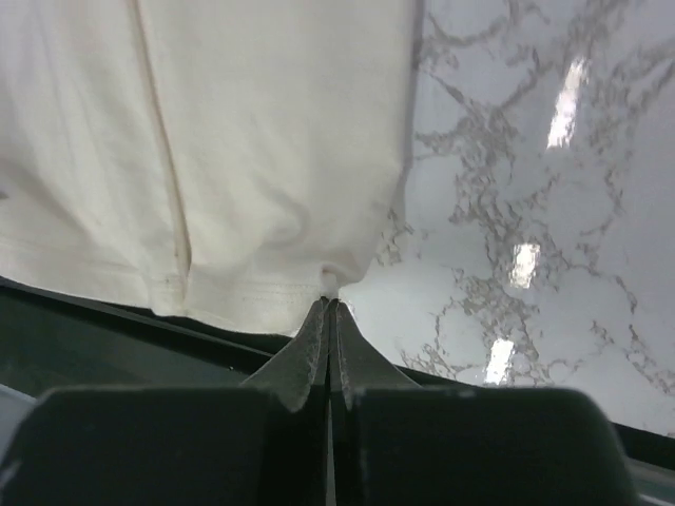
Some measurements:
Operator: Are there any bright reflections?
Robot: Yes, there are a few bright patches of glare on the marbled surface at the right.
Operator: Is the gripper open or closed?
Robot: Closed, or nearly so
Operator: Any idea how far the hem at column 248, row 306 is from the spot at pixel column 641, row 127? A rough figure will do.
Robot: 18 cm.
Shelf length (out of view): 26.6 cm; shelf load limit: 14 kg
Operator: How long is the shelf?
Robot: 26.6 cm
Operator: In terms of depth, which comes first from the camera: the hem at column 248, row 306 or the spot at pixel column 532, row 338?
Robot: The spot at pixel column 532, row 338.
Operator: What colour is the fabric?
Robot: It is cream or off-white.
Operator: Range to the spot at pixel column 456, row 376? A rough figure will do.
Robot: 20 cm.
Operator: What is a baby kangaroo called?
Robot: A joey
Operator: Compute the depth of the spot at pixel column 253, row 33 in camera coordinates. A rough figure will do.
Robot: 15 cm.
